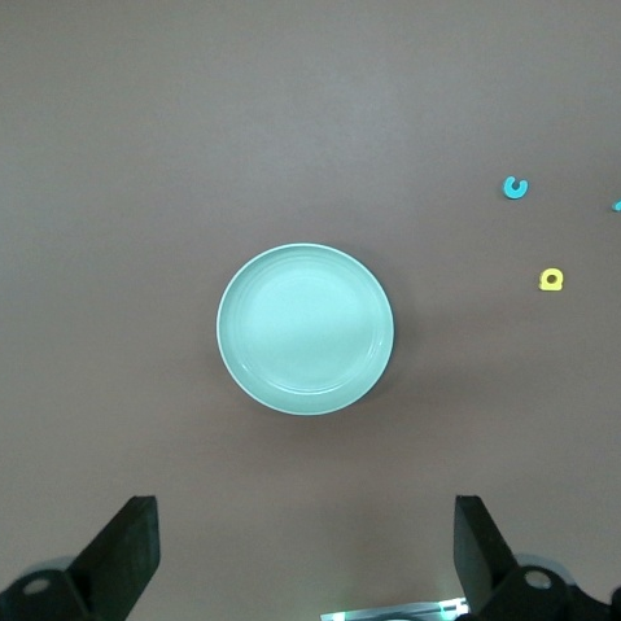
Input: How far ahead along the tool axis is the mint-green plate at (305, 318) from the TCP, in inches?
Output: About 17 in
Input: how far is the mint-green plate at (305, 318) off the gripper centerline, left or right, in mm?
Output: Left by 30 mm
